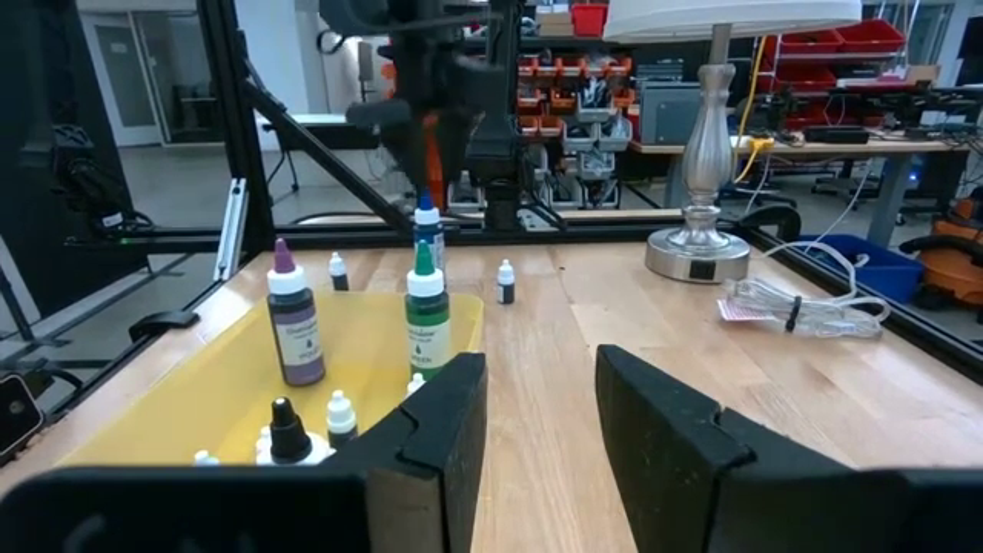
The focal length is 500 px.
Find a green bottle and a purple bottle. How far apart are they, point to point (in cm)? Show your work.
Green bottle: at (427, 300), depth ≈ 36.4 cm
Purple bottle: at (292, 297), depth ≈ 37.5 cm
Offset across the image ≈ 10.4 cm
Depth offset = 37.5 − 36.4 = 1.1 cm
Distance = √(offset across the image² + depth offset²) = √(10.4² + 1.1²) = 10.5 cm
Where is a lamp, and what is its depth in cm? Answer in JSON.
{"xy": [695, 254], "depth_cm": 59.3}
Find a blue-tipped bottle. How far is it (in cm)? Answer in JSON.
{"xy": [427, 228], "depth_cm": 41.7}
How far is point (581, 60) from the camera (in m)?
2.08
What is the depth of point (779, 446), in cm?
6.3
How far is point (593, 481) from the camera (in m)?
0.31
